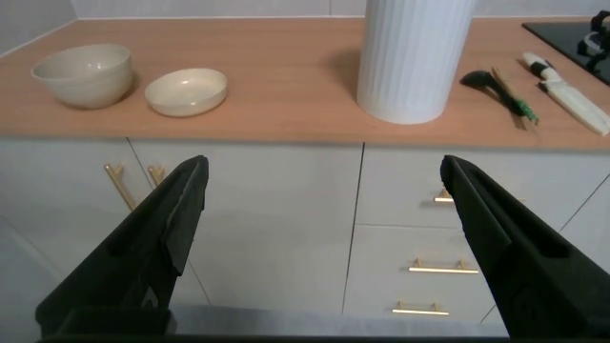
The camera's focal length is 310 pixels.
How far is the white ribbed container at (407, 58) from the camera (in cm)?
39.1
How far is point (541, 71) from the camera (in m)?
0.53
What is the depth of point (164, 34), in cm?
76.9
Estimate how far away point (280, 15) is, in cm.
82.8
